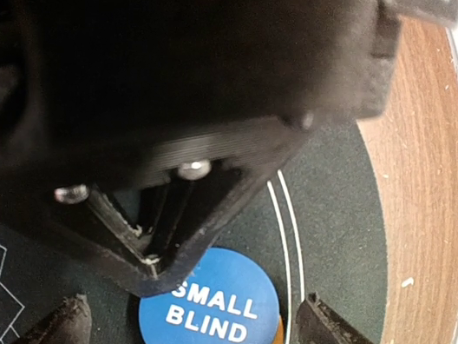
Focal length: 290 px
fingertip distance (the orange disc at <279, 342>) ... 0.034 meters
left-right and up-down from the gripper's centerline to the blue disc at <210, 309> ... Right by 0.006 meters and up by 0.003 meters
